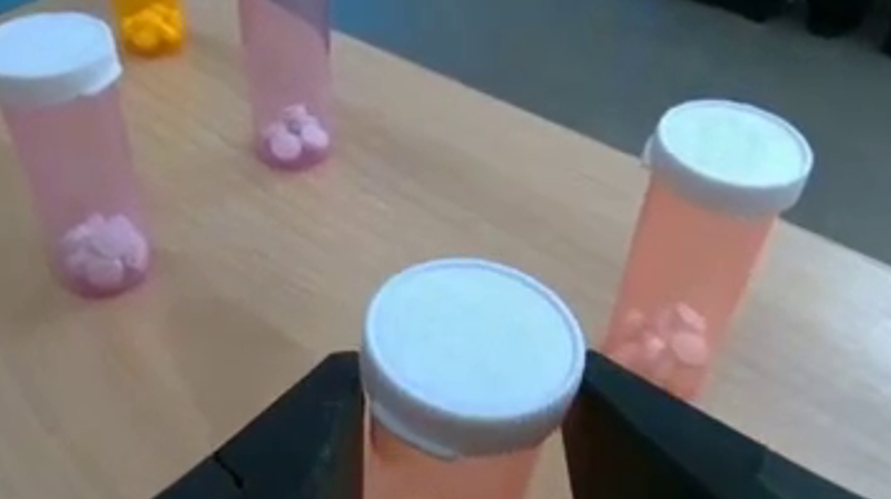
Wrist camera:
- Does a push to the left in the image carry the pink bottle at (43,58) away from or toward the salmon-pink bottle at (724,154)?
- away from
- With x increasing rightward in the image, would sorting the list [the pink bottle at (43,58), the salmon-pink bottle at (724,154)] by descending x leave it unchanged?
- no
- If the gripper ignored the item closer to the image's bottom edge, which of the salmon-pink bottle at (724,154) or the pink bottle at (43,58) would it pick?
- the pink bottle
